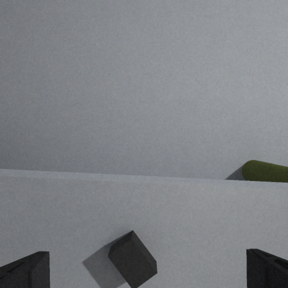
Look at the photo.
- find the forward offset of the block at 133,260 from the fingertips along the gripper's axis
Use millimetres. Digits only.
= 89
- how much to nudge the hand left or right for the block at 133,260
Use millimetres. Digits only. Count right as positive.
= -11
